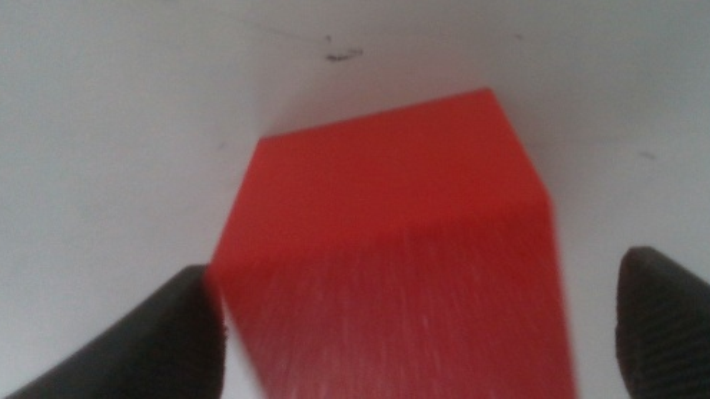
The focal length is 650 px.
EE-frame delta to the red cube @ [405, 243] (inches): left 0.2, then up 0.8, then back 0.6
